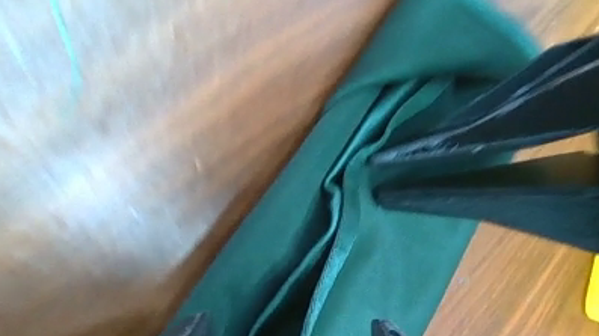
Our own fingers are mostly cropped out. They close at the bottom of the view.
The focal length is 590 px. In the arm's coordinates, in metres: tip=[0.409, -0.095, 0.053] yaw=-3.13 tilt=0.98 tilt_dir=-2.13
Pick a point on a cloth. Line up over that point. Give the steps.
Cloth: pixel (320, 262)
Where the gripper would land: (230, 312)
Gap right in the image ≈ 0.031 m
Gap up in the image ≈ 0.013 m
Image right, in the arm's axes = (cos(yaw), sin(yaw)) = (cos(-3.13), sin(-3.13)) = (-1.000, -0.012)
Image up, in the arm's axes = (-sin(yaw), cos(yaw)) = (0.012, -1.000)
Move = gap right × image right + gap up × image up = 0.031 × (-1.000, -0.012) + 0.013 × (0.012, -1.000) = (-0.031, -0.013) m
Goal = tip + move = (0.409, -0.095) + (-0.031, -0.013) = (0.378, -0.108) m
Distance to move = √((-0.031)² + (-0.013)²) = 0.034 m
Lined up before moving (within 0.02 m)? 0.034 ≥ 0.02, so no
